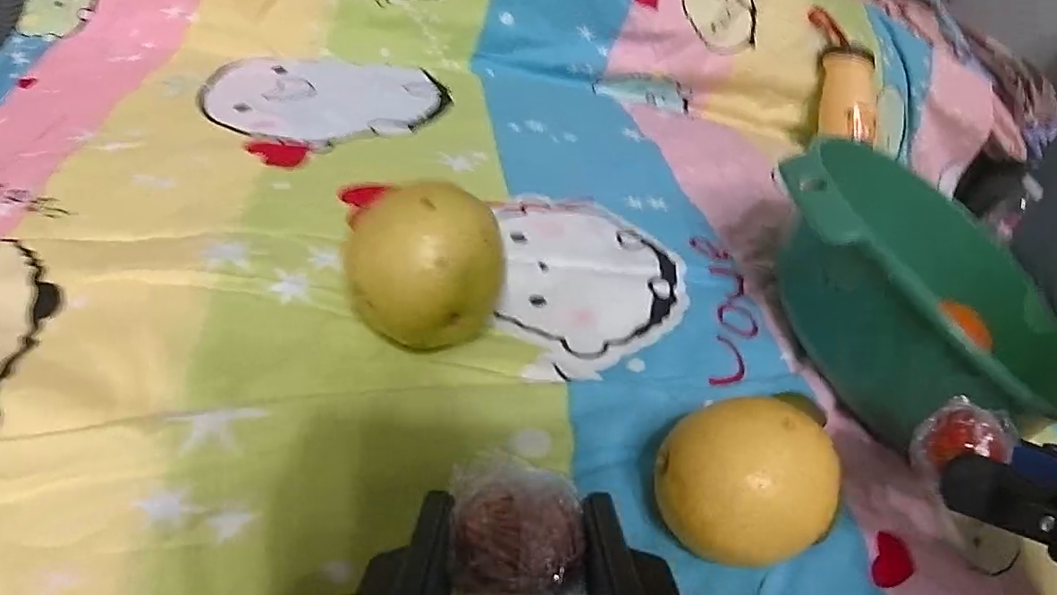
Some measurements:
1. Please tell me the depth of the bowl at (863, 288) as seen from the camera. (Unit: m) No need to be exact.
About 0.19 meters
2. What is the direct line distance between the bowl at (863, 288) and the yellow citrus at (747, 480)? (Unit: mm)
About 118 millimeters
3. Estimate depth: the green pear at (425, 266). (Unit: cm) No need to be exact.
About 16 centimeters
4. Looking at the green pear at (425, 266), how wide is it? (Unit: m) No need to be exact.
About 0.05 meters
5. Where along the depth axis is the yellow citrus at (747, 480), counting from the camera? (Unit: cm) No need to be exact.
About 13 centimeters
